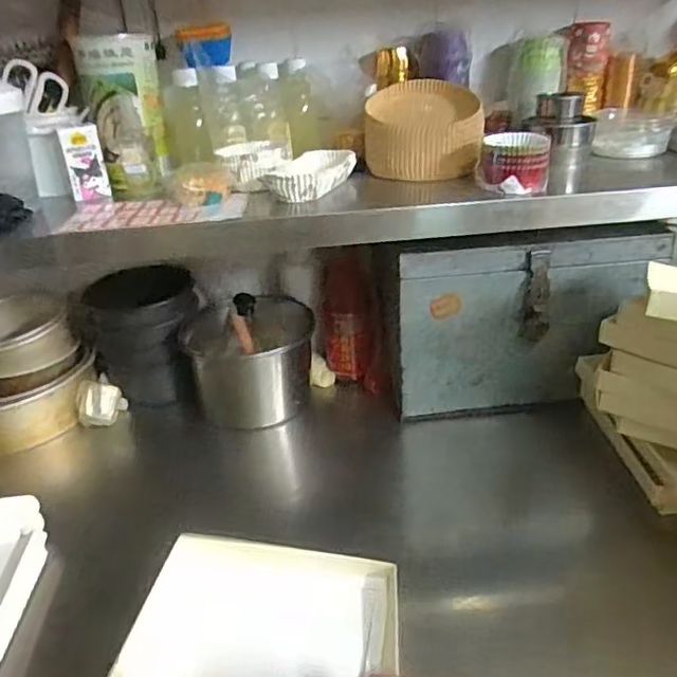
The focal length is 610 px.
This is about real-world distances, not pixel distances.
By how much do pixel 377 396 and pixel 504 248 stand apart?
30.7cm

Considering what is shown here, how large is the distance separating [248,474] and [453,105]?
2.007 ft

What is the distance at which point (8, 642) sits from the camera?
1.898ft

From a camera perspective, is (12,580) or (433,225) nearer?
(12,580)

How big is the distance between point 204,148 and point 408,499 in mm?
572

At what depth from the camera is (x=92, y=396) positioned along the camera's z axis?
862 mm

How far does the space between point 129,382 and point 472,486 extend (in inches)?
21.03

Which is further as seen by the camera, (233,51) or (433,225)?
(233,51)

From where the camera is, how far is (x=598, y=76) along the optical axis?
0.852m

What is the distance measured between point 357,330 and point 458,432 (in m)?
0.209

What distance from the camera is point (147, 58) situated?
30.32 inches

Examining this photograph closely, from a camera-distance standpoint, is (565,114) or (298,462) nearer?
(565,114)

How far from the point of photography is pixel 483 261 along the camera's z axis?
0.759 metres

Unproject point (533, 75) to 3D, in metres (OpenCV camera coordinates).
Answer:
(0.267, -0.359, 0.840)

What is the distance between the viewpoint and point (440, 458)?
2.933 ft

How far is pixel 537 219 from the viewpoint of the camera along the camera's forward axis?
733mm

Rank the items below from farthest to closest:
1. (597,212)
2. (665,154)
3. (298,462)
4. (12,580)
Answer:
1. (298,462)
2. (665,154)
3. (597,212)
4. (12,580)

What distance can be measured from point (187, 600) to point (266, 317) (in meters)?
0.437

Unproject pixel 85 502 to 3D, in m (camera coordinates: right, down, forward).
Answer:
(-0.379, 0.246, 0.920)

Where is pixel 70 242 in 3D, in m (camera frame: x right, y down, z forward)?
(-0.417, -0.149, 0.957)

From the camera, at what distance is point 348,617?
58.0cm

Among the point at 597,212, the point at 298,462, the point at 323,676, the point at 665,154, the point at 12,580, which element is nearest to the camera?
the point at 323,676

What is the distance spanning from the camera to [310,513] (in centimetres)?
95.8
